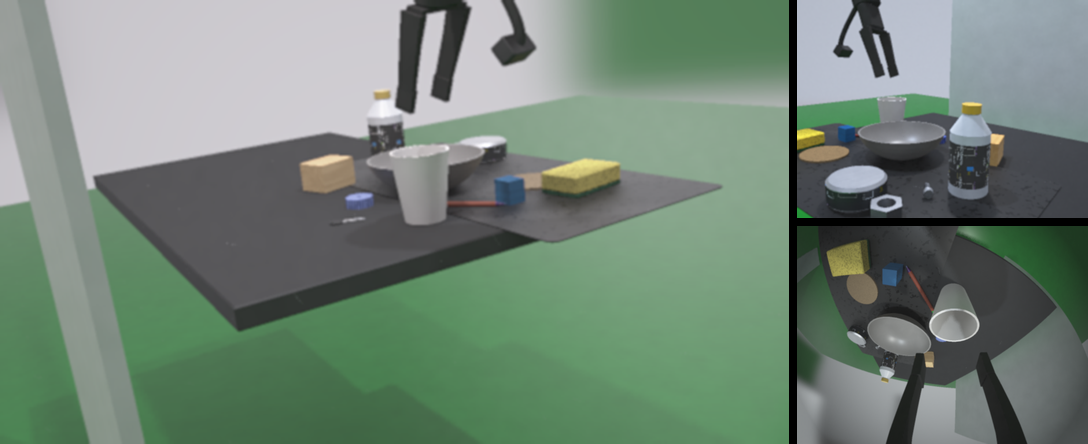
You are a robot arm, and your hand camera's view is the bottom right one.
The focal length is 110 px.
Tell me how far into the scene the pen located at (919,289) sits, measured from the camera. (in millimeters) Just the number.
213
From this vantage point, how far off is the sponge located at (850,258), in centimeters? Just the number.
12.2
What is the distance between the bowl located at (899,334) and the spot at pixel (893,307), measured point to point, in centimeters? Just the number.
11.2
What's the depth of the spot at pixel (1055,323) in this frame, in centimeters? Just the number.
28.3
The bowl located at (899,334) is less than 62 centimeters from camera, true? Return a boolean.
true
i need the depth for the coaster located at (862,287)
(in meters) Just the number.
0.205
